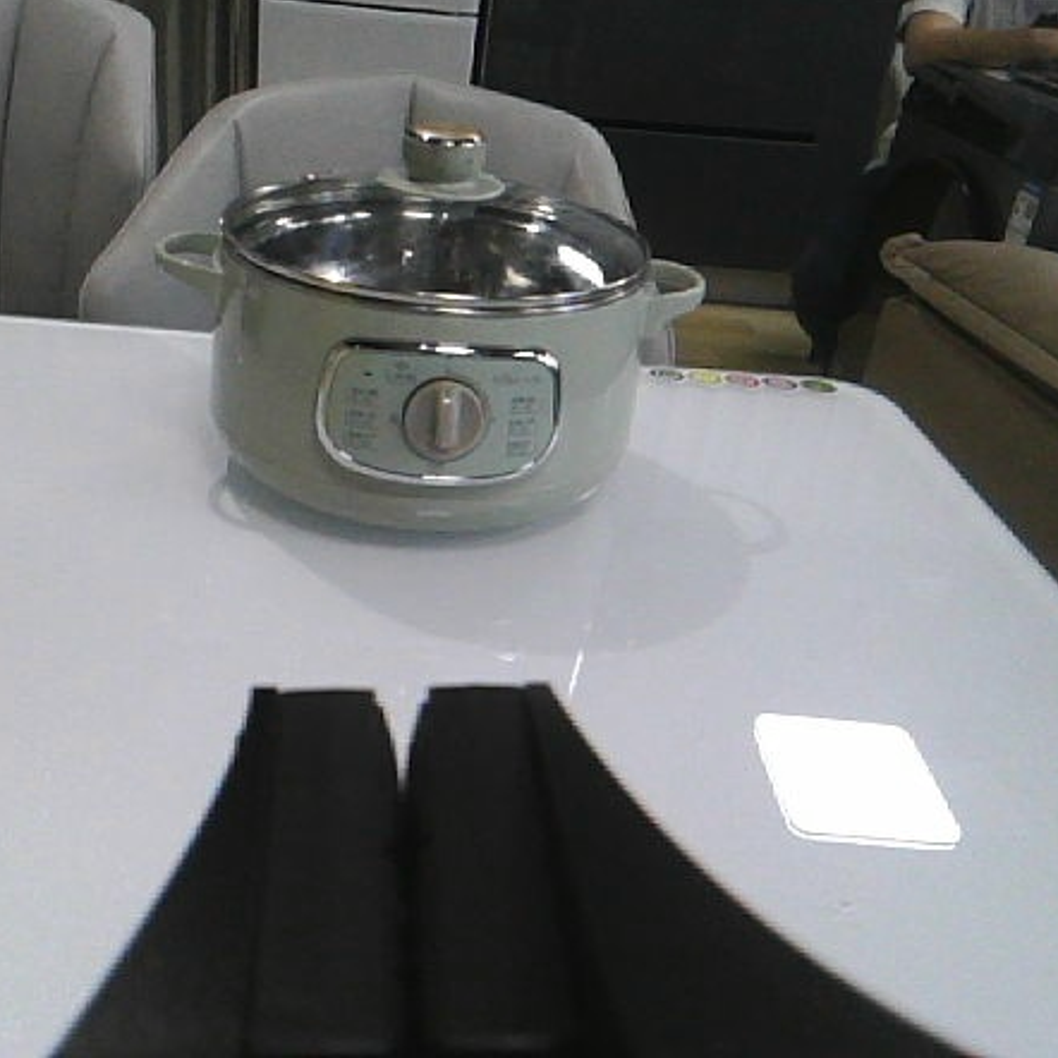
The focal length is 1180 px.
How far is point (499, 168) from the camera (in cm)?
100.7
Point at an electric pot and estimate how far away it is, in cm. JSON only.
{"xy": [432, 326], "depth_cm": 56.1}
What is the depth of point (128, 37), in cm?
143.3
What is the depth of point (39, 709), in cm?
49.0
